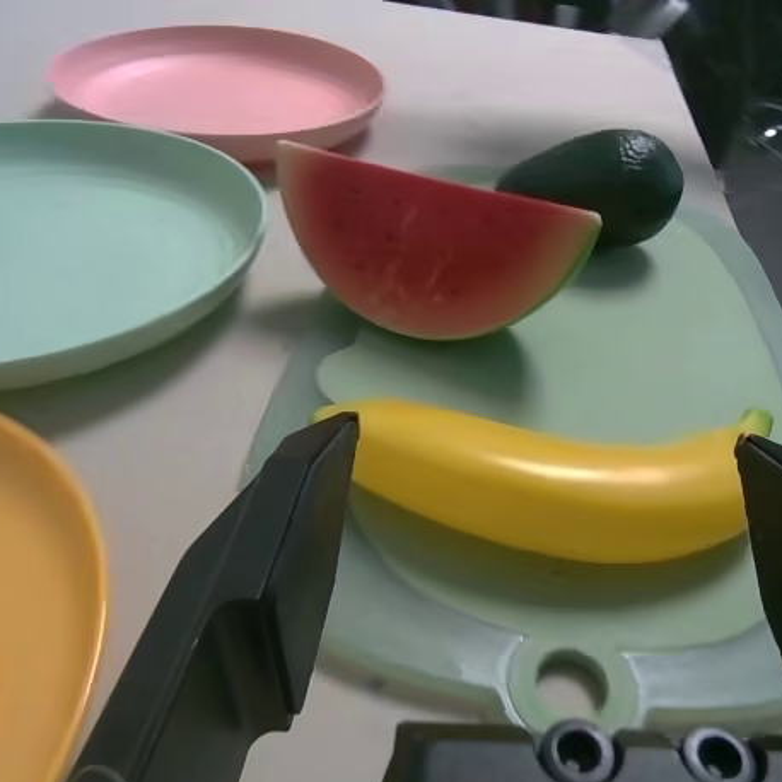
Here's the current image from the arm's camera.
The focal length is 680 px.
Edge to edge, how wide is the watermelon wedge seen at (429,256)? approx. 2.3 inches
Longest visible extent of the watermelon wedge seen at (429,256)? approx. 4.4 inches
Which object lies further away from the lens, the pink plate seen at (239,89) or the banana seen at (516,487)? the pink plate
